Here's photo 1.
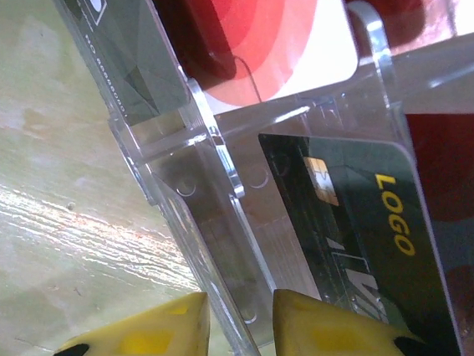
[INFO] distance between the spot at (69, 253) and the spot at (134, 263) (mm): 25
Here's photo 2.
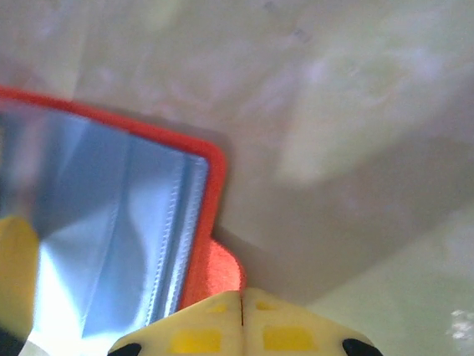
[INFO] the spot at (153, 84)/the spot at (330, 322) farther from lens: spot at (153, 84)
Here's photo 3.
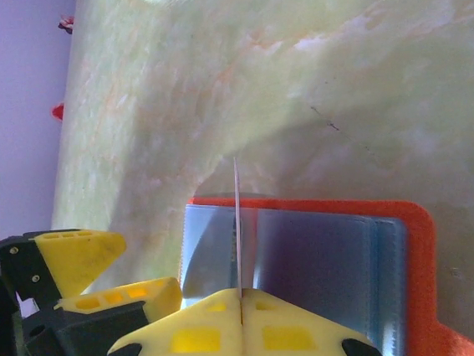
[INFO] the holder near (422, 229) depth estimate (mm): 98
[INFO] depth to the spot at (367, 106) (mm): 118
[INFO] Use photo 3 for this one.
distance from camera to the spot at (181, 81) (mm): 231
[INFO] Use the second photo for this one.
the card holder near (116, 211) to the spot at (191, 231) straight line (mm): 31
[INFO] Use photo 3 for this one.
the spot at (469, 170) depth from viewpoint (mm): 91
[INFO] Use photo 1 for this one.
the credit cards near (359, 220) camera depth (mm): 68
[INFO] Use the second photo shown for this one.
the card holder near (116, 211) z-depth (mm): 119
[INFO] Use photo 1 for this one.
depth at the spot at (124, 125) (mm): 113
